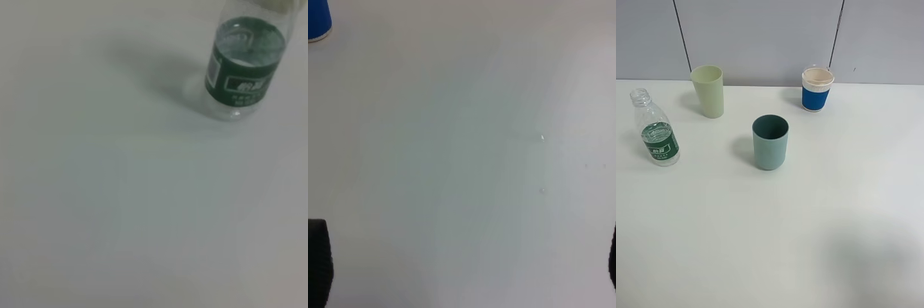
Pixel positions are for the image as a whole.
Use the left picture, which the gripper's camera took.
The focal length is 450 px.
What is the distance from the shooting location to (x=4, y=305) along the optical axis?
29.1 cm

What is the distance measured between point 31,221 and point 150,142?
118 millimetres

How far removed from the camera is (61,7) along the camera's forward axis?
479 mm

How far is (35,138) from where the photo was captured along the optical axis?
374 millimetres

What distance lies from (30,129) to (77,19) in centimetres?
15.1

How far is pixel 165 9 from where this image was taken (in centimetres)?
49.2

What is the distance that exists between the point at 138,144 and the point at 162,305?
13.4cm

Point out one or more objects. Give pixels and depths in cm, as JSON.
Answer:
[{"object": "bottle", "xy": [246, 60], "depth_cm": 33.7}]

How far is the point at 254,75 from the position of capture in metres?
0.346

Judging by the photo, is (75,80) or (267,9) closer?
(267,9)

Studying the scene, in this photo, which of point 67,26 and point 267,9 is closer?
point 267,9

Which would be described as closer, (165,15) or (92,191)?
(92,191)

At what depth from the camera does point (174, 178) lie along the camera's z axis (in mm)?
364

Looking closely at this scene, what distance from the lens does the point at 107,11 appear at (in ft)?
1.583

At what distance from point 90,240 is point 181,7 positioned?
291mm

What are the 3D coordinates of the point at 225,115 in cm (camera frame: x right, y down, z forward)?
(6.1, -3.3, 39.4)

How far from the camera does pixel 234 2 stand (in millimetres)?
325

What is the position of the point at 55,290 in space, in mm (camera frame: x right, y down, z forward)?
(-65, 90, 301)
